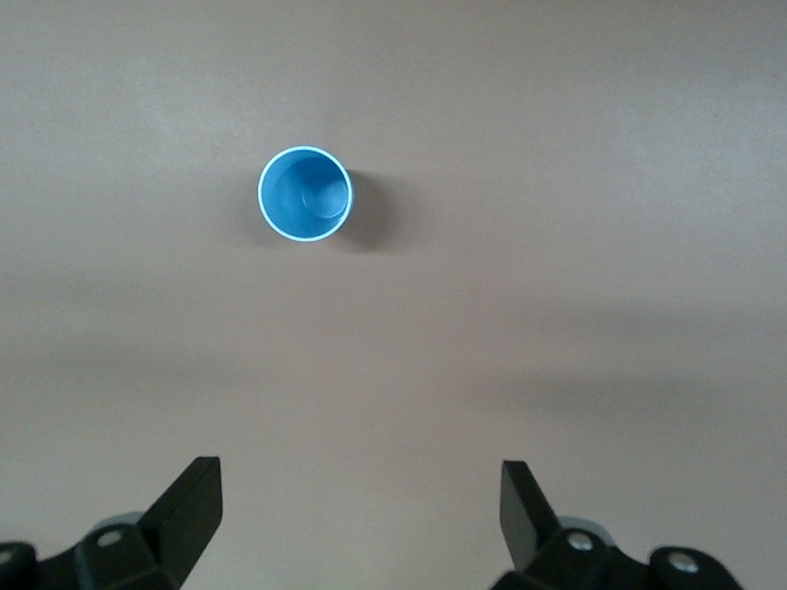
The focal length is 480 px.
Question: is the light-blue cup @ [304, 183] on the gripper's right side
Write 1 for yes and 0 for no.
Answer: 0

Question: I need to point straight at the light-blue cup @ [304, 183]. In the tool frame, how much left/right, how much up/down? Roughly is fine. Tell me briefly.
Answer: It's 0.08m to the left and 0.14m up.

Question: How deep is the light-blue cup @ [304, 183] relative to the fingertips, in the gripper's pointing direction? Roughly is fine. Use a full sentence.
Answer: The forward offset of the light-blue cup @ [304, 183] from the gripper's fingertips along the gripper's pointing direction is 0.35m.

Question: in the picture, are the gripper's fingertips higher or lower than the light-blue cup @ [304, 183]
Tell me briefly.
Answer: The gripper's fingertips are lower in the picture.

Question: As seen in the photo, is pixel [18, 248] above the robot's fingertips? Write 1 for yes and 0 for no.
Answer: 1.

